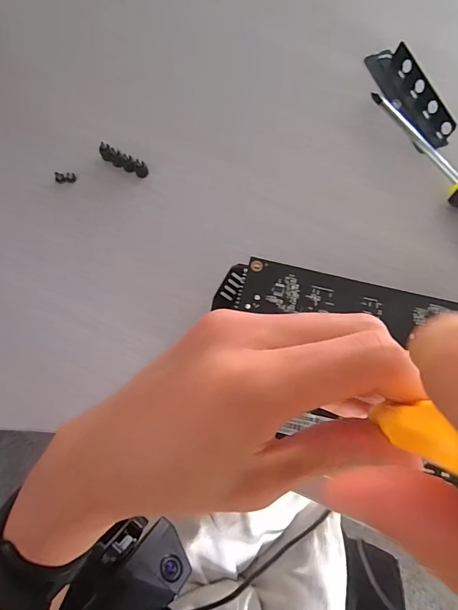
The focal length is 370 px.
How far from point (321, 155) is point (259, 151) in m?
0.048

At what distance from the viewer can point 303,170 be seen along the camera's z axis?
29.6 centimetres

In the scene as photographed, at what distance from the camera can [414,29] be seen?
1.044ft

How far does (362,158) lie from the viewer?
0.949 ft

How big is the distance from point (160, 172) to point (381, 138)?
167 mm

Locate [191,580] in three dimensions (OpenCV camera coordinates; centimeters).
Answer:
(-3.3, 24.3, 32.1)

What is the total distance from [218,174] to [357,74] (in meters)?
0.135

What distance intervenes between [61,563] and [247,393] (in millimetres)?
133

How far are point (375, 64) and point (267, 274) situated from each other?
213mm

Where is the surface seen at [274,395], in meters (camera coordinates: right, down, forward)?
(0.013, 0.025, 0.103)

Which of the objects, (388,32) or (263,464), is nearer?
(263,464)

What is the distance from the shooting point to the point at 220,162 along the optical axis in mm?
293

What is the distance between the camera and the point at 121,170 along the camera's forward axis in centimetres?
28.0

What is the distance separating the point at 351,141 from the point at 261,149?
6.8 centimetres

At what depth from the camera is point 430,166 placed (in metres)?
0.272

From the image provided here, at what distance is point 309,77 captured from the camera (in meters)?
0.303

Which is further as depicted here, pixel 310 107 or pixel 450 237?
pixel 310 107

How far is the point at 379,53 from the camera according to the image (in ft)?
1.006

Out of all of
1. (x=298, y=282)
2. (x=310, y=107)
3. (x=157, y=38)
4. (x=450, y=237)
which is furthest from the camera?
(x=157, y=38)

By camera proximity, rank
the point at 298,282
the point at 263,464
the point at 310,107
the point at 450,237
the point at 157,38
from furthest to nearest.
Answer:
the point at 157,38
the point at 310,107
the point at 450,237
the point at 298,282
the point at 263,464

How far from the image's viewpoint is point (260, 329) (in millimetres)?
124

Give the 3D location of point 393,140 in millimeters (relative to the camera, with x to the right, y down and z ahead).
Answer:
(121, -121, 282)
